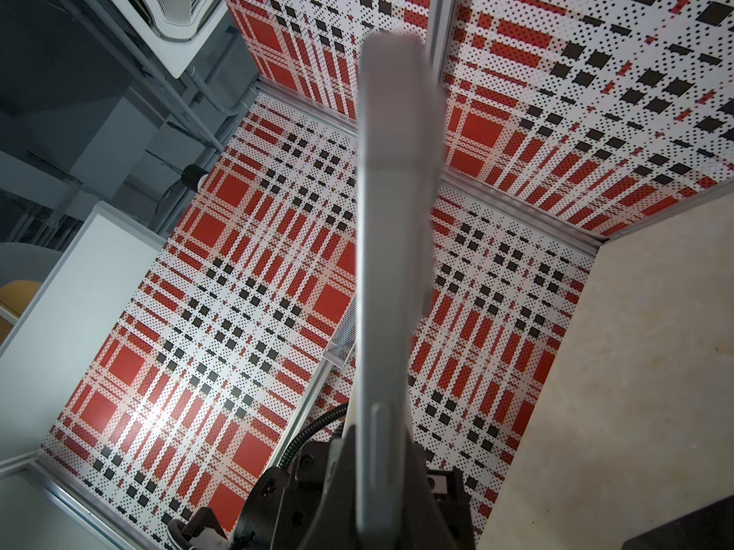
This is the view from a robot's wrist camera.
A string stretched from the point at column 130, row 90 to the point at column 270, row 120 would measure 1719 mm.
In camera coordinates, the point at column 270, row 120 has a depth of 847 mm.
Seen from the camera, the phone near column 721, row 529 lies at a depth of 252 mm.
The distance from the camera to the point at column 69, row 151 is 1832 mm.
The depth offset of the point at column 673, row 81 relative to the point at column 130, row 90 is -1517 mm.
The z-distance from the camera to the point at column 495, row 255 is 743 mm.
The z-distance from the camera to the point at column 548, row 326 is 705 mm.
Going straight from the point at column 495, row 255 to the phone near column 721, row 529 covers 547 mm.
